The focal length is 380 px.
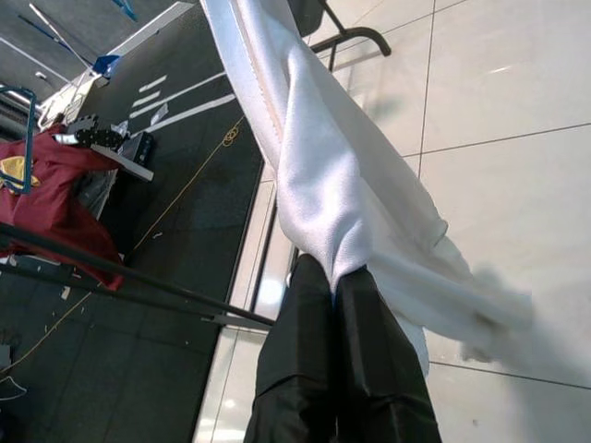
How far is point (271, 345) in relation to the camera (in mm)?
68

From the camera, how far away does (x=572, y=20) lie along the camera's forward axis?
96.3 cm

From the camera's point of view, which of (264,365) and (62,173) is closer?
(264,365)

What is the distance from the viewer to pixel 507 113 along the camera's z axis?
95.0 centimetres

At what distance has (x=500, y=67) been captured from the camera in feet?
3.346

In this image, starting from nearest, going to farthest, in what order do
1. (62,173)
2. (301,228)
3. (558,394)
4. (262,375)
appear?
(262,375), (301,228), (558,394), (62,173)

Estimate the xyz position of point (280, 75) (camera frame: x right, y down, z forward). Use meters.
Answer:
(-0.007, -0.053, 0.134)

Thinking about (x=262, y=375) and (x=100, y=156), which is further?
(x=100, y=156)

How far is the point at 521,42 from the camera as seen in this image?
1018mm

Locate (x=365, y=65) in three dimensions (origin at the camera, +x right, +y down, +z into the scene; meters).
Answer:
(0.242, -0.563, 1.335)

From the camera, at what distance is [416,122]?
3.609 ft

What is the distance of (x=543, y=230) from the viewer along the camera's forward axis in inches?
31.29

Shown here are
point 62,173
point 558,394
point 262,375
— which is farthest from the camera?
point 62,173

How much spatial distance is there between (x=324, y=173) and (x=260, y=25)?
68 millimetres

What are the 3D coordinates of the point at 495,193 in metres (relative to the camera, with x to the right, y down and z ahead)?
(0.472, -0.066, 0.884)

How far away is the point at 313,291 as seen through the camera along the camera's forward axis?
7.6 cm

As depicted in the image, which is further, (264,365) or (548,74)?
(548,74)

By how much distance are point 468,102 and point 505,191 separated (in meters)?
0.303

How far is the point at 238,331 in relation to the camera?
3.724ft

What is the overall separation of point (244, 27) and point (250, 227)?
114.0cm

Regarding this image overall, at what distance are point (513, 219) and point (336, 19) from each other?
2.835 ft

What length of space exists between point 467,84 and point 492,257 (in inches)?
20.79

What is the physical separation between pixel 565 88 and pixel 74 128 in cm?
167.8
